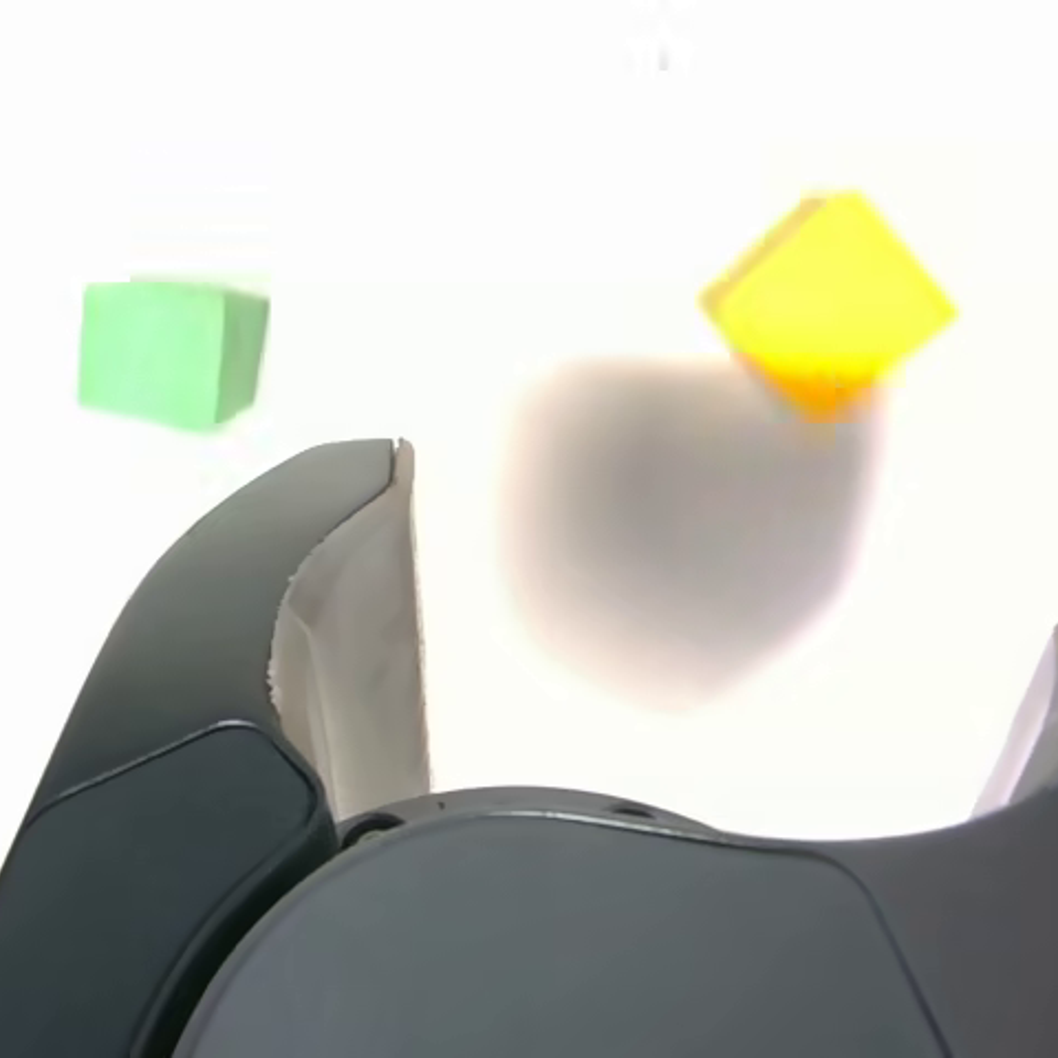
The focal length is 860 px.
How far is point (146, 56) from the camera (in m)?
0.23
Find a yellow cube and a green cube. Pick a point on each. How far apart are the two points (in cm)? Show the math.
Yellow cube: pixel (832, 294), depth ≈ 21.1 cm
Green cube: pixel (168, 349), depth ≈ 22.3 cm
Offset across the image ≈ 16.7 cm
Depth offset = 22.3 − 21.1 = 1.2 cm
Straight-line distance = √(offset across the image² + depth offset²) = √(16.7² + 1.2²) = 16.7 cm
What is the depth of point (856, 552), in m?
0.25
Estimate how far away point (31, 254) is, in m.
0.25
